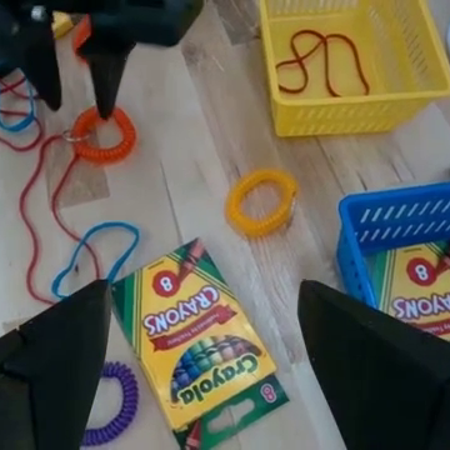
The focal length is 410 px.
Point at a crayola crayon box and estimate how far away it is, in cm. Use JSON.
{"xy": [209, 366], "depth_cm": 24.4}
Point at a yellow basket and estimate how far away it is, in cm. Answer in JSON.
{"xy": [389, 26], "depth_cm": 32.0}
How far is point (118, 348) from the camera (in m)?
0.26
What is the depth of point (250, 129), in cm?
32.1
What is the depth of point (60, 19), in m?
0.37
